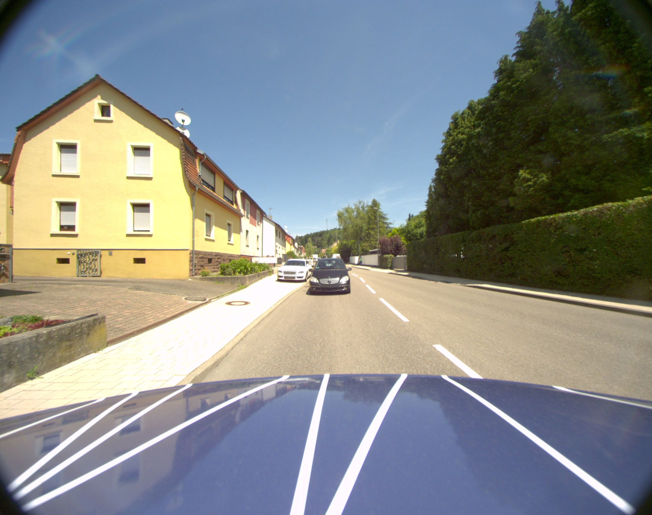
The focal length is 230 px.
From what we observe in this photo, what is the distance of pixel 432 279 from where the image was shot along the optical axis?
15.0m

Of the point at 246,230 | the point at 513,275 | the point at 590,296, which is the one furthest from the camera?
the point at 246,230

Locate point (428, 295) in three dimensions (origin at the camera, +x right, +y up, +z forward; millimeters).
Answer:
(4204, -1486, 9559)

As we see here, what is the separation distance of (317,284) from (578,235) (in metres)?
9.25

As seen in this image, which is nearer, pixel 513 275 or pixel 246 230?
pixel 513 275

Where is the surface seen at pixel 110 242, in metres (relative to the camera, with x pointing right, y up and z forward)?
(-10.59, 0.86, 11.20)

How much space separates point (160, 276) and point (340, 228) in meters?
44.4

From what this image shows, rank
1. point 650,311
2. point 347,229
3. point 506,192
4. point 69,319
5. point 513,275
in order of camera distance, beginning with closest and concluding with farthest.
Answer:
1. point 69,319
2. point 650,311
3. point 513,275
4. point 506,192
5. point 347,229

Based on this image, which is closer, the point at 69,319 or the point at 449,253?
the point at 69,319

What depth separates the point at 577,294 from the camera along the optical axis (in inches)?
311

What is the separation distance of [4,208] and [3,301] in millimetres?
14438

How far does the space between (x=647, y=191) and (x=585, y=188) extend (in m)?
1.36

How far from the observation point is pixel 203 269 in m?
12.9

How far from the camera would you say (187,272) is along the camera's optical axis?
11341 millimetres

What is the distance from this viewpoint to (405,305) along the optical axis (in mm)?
7680

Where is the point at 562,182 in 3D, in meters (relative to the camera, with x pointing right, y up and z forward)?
(9.51, 3.14, 9.25)

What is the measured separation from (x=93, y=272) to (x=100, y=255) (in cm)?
91

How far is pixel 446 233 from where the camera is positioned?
17.0 m

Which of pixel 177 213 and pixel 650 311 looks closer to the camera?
pixel 650 311

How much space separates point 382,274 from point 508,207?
10525mm

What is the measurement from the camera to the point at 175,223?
11393 mm

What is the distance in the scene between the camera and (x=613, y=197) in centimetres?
778

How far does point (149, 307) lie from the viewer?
21.5 feet
